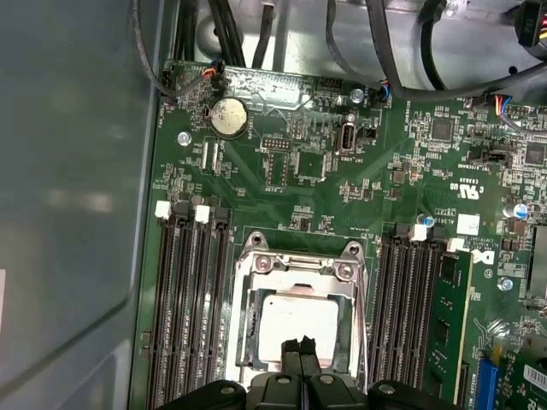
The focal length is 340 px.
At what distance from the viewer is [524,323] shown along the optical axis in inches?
7.87

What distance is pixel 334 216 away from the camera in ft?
0.637

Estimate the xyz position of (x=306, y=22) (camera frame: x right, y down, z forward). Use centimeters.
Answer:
(2.1, -11.5, 20.5)

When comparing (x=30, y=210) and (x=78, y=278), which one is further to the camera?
(x=78, y=278)

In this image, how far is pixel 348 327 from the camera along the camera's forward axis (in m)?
0.194

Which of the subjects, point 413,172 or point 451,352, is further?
point 413,172

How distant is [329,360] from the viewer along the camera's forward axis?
0.187 metres

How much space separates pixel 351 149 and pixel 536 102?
0.127 meters

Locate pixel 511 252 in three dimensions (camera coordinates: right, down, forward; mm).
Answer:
(142, 25, 199)

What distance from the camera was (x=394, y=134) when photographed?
0.195 meters

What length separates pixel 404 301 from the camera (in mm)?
193

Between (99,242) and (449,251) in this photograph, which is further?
(449,251)

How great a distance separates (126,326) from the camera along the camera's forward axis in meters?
0.179

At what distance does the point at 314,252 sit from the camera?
0.194 m

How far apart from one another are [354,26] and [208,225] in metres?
0.151

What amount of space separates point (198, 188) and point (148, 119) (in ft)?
0.151

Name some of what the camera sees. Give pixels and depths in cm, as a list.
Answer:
- silvery cpu cover [296,266]: 18.9 cm

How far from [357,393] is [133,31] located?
173mm
